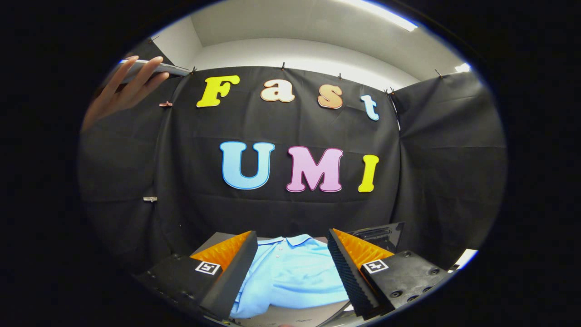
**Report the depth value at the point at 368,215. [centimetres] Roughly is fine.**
around 99 centimetres

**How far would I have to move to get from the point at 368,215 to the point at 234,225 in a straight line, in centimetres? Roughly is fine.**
around 95 centimetres

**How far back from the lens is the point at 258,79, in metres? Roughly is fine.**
around 0.84 metres

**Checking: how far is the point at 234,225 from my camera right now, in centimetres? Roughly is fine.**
around 80 centimetres

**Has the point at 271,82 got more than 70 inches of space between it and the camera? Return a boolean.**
false

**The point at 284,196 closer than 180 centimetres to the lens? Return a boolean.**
true

